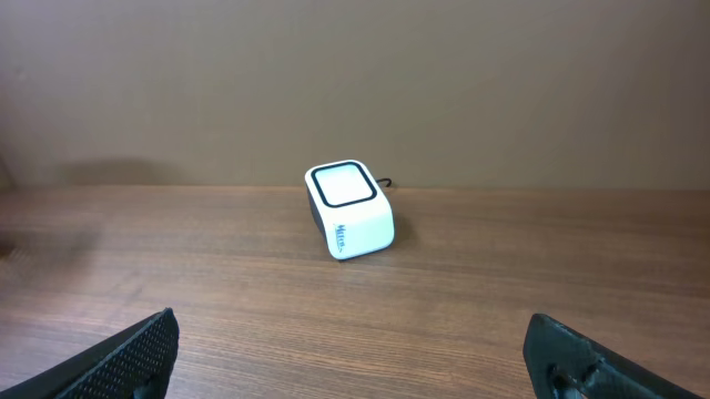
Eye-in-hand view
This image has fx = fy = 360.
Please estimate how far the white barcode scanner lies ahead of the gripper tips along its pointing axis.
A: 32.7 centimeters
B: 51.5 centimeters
A: 32.7 centimeters

